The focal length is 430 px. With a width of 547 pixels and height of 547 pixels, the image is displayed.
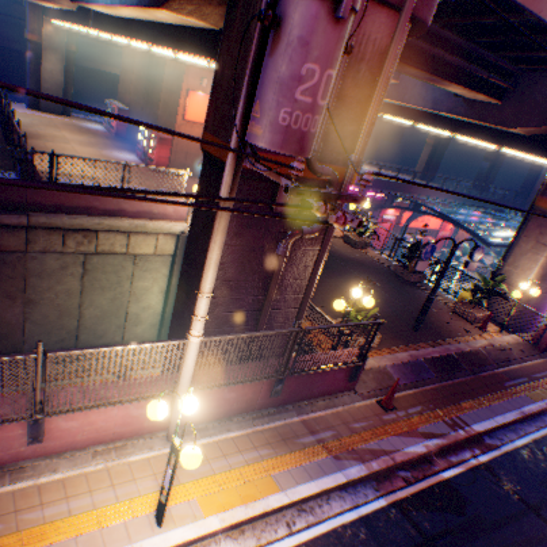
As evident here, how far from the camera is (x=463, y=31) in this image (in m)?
14.9

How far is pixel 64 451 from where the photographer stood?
6.93 metres

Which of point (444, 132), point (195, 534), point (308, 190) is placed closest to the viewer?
point (308, 190)

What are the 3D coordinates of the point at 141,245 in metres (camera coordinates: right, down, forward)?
(-5.45, -1.09, 17.59)

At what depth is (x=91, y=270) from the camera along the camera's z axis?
16938mm

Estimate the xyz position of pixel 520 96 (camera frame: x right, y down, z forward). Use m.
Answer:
(9.16, -6.53, 16.99)

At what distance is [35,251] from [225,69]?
11193 mm

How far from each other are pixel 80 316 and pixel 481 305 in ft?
55.3

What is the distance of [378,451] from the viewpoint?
918 cm

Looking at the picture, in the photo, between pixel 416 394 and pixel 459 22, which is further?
pixel 459 22

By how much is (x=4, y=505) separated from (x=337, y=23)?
24.6 ft

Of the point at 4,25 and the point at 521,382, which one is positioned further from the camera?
the point at 4,25

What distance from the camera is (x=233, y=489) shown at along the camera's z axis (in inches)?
286

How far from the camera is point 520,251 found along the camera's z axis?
57.5 ft

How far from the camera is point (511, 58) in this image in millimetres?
16795

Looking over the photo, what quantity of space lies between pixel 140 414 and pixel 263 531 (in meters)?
2.85

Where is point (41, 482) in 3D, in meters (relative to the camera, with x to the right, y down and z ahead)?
(-3.60, 3.24, 6.37)

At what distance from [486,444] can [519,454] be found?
856 millimetres

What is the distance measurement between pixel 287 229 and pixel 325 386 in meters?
3.82

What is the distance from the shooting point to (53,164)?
14.9 metres

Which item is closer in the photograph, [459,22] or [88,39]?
[459,22]

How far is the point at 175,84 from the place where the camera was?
2450 cm

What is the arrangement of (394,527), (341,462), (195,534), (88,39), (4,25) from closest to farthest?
1. (195,534)
2. (394,527)
3. (341,462)
4. (4,25)
5. (88,39)
